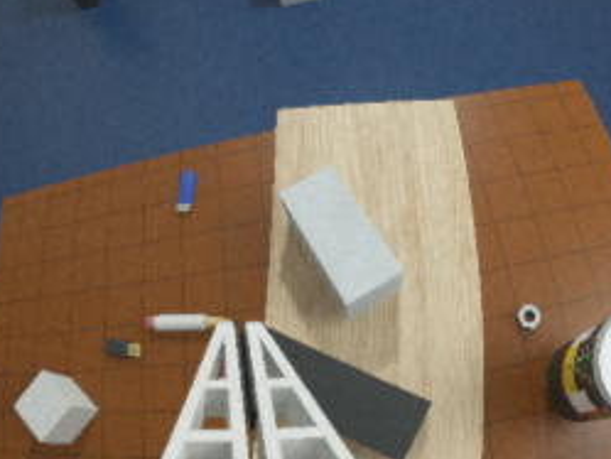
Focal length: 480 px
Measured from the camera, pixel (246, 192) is 502 mm away.
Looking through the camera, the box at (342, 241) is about 401 mm away.
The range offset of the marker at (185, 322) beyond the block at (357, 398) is 63 mm.
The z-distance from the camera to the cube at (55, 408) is 378 mm.
